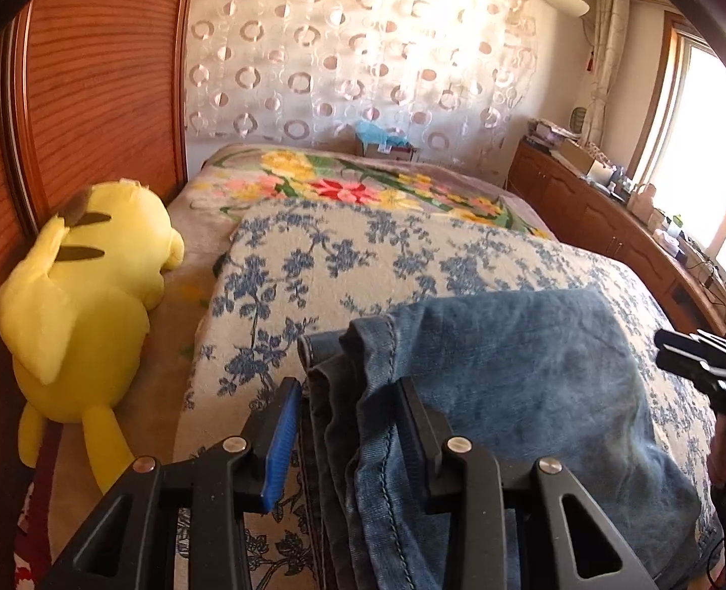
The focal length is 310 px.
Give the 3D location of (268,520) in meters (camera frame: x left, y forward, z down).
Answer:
(0.040, 0.105, 0.098)

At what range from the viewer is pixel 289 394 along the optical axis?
0.314ft

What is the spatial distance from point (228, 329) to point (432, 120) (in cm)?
198.6

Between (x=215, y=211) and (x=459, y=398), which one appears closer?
(x=459, y=398)

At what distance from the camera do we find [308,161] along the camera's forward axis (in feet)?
3.543

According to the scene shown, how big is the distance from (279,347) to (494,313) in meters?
0.120

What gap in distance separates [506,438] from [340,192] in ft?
3.071

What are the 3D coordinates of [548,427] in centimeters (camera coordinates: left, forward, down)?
(-9.2, 12.3, 6.3)

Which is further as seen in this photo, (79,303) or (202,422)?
(79,303)

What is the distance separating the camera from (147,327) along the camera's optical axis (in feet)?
1.177

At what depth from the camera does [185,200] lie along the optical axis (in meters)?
0.693

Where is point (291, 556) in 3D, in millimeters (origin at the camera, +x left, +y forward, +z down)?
(29, 95, 111)

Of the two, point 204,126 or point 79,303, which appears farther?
point 204,126

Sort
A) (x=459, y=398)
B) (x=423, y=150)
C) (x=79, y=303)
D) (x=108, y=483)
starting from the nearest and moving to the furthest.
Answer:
(x=459, y=398) < (x=108, y=483) < (x=79, y=303) < (x=423, y=150)

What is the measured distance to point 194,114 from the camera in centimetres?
145.2

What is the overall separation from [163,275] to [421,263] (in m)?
0.432

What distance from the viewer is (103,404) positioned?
10.06 inches

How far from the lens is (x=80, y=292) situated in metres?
0.258

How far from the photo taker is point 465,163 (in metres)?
1.905

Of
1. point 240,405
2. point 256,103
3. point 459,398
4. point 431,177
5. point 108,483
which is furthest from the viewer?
point 256,103

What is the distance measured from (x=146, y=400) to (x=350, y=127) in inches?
71.77

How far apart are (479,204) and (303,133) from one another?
3.779ft

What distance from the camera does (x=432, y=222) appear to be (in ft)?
1.091
